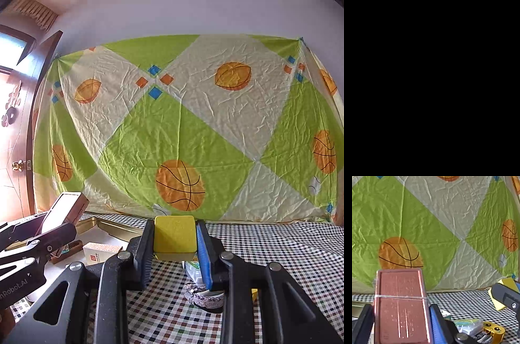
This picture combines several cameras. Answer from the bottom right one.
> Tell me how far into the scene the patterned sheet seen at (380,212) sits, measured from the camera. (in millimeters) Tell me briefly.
Roughly 448 millimeters.
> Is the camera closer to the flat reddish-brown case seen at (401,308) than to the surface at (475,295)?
Yep
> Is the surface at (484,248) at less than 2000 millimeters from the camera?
Yep
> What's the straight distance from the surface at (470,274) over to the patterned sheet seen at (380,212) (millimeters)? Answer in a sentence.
That's roughly 423 millimeters.
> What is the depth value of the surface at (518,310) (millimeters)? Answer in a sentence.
The depth is 122 millimeters.
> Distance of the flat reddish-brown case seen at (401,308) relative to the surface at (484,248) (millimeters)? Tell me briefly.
About 586 millimeters.
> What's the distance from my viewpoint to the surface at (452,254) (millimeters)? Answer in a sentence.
It's roughly 573 millimeters from the lens.
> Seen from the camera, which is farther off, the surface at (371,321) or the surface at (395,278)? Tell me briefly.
Looks like the surface at (395,278).
